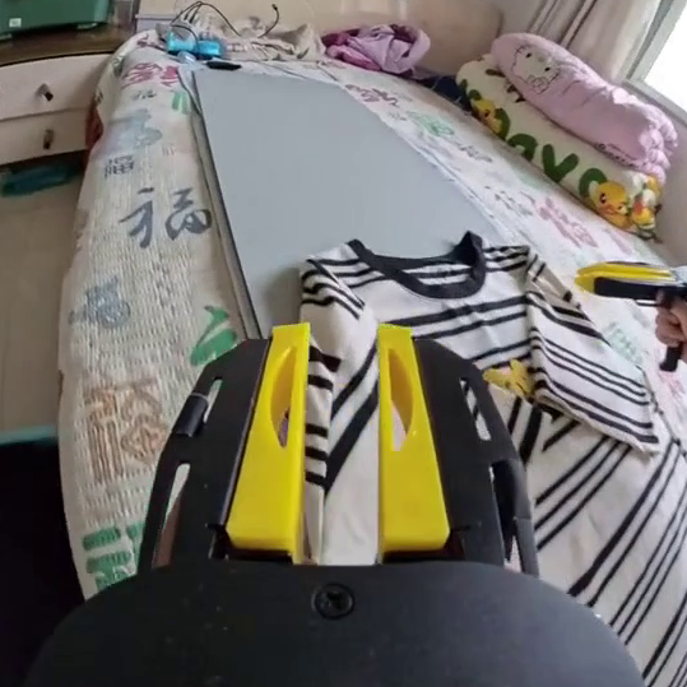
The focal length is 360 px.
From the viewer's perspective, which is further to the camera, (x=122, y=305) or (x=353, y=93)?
(x=353, y=93)

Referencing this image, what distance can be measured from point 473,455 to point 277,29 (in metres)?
1.701

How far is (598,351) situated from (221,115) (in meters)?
0.824

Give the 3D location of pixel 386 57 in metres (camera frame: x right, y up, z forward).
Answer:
(0.214, 1.387, 1.396)

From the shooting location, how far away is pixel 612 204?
1.053 m

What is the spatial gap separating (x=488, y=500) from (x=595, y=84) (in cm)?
169.4

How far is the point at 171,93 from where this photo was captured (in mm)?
666

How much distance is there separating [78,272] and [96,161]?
29.0cm

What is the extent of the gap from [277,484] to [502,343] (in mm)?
414

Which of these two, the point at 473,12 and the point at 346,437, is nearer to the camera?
the point at 346,437

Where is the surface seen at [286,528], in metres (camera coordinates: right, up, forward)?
(-0.011, -0.036, 0.064)

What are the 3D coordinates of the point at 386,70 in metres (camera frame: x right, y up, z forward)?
(0.214, 1.327, 1.429)

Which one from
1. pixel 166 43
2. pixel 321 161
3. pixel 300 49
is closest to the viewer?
pixel 321 161

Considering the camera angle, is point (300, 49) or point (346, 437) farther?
point (300, 49)

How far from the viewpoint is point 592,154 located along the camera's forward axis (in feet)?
3.445

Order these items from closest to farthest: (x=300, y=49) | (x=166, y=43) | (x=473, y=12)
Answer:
1. (x=166, y=43)
2. (x=300, y=49)
3. (x=473, y=12)

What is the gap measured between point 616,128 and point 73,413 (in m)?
1.645

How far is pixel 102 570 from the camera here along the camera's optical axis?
0.199 m

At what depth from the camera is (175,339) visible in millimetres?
325

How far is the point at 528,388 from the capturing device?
386mm

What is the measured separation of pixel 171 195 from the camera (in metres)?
0.455

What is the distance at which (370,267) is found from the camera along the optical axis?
41.9 cm

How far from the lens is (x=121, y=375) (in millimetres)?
292
